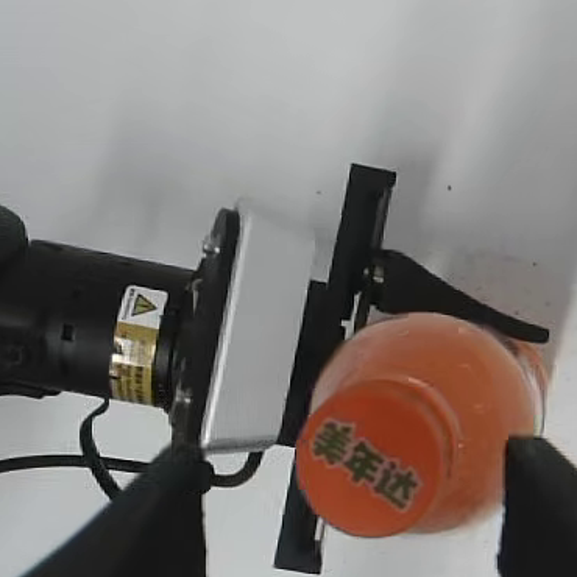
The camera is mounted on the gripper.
Which side of the bottle are the jaws on in the picture, left or right?
left
Would going 0.95 centimeters forward leave the gripper's fingertips short of the orange cap at 375,449?
yes
If the gripper were moved 6 centimeters forward, would its fingertips stop short of the bottle?
no
